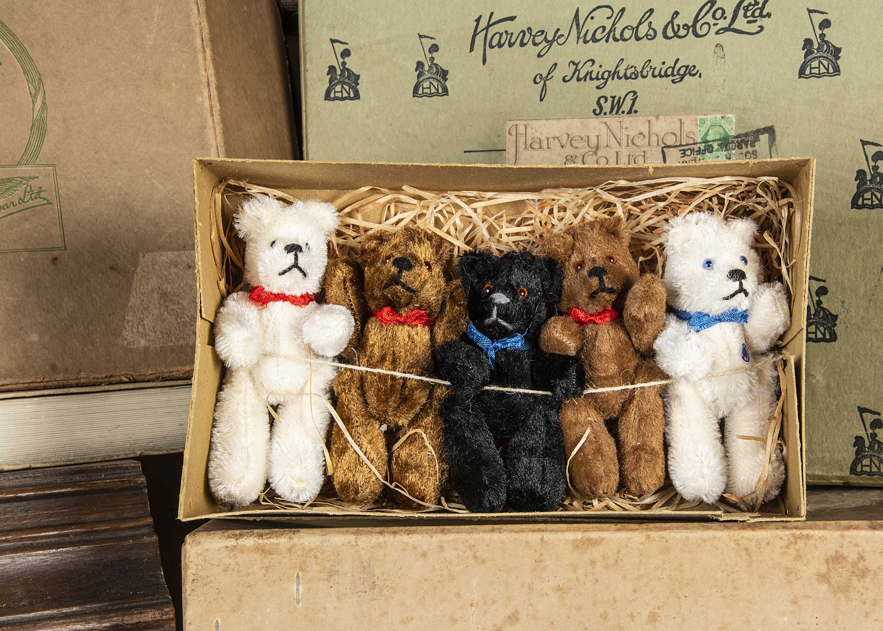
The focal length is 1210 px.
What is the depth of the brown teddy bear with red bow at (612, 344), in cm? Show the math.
Opposite edges: (603, 218), (601, 497)
Real size ≈ 13.6 cm
Size in pixels = √((603 - 601)² + (497 - 218)²) = 279 px
Distance from the camera = focal length × real size / size in pixels = 1210 × 13.6 / 279 = 59.0 cm
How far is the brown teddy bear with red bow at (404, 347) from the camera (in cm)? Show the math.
Opposite edges: (403, 227), (412, 506)
Real size ≈ 13.6 cm
Size in pixels = √((412 - 403)² + (506 - 227)²) = 279 px
Distance from the camera = focal length × real size / size in pixels = 1210 × 13.6 / 279 = 59.0 cm
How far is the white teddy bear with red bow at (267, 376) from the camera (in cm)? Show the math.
Opposite edges: (281, 202), (245, 506)
Real size ≈ 15.0 cm
Size in pixels = √((281 - 245)² + (506 - 202)²) = 306 px
Distance from the camera = focal length × real size / size in pixels = 1210 × 15.0 / 306 = 59.3 cm
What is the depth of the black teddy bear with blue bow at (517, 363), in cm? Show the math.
Opposite edges: (509, 253), (517, 510)
Real size ≈ 12.4 cm
Size in pixels = √((517 - 509)² + (510 - 253)²) = 257 px
Distance from the camera = focal length × real size / size in pixels = 1210 × 12.4 / 257 = 58.4 cm
